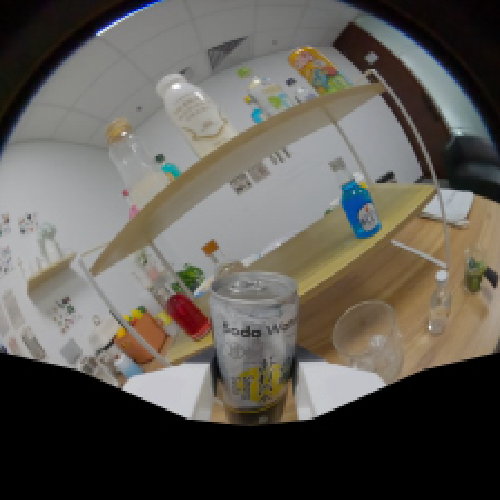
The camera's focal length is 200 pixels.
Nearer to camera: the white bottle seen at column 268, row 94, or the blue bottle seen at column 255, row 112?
the white bottle
